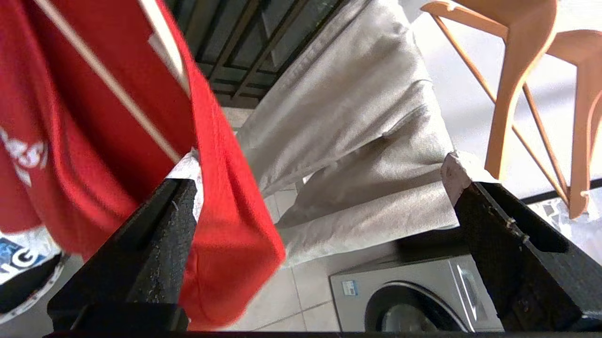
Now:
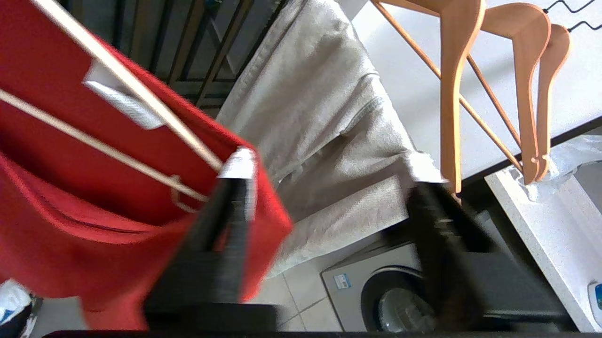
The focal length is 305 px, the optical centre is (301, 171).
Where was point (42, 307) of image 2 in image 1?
[69, 258]
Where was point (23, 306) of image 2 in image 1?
[54, 254]
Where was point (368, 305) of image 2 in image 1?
[373, 317]
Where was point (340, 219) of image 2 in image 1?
[369, 219]
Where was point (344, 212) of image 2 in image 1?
[374, 213]
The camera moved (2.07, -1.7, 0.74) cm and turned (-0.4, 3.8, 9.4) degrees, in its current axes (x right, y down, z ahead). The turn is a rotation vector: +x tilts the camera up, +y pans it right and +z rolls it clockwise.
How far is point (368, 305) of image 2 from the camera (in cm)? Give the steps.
In image 1: (373, 317)
Lens distortion: small
Without the rotation = (373, 317) rotated by (0.4, -3.8, -9.4) degrees = (374, 300)
Disparity in x = 374 - 368 = 6 px, too small to triangulate
Estimated depth ≈ 116.5 cm
